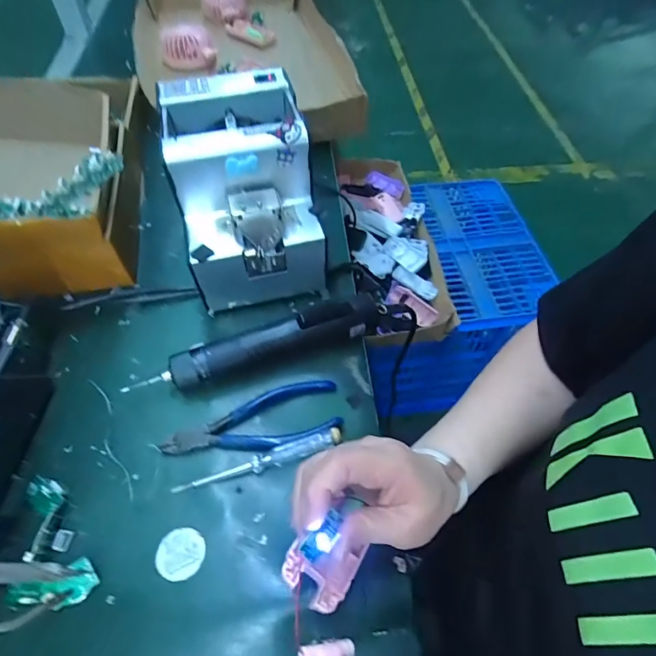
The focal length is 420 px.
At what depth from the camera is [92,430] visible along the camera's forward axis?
1.161 feet

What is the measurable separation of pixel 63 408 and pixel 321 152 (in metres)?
0.454

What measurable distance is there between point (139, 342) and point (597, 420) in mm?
380

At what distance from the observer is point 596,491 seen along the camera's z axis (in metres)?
0.224

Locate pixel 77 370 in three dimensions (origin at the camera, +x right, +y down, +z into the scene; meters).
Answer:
(-0.230, 0.039, 0.383)

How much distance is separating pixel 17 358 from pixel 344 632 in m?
0.320

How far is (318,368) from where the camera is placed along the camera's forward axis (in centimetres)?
40.3

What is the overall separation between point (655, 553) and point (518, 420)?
0.515 ft

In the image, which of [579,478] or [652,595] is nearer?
[652,595]

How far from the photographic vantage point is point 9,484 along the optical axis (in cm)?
32.9

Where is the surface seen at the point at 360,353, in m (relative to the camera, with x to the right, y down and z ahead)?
(0.033, 0.025, 0.414)

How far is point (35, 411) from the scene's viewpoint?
349mm

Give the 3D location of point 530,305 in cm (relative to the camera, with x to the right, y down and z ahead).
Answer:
(42.3, -4.8, 87.0)

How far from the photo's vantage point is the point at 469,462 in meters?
0.336

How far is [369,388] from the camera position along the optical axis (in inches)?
15.46

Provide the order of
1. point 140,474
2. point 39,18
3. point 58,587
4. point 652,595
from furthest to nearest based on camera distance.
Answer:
point 39,18
point 140,474
point 58,587
point 652,595

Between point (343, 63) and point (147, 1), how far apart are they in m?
0.365

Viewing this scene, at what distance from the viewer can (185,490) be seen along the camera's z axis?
13.13 inches

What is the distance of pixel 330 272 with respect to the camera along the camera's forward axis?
0.465m

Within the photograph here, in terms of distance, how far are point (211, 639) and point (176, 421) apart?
0.530 ft

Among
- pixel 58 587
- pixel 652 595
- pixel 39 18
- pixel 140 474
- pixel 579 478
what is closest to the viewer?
pixel 652 595

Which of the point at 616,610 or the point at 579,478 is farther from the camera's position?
the point at 579,478
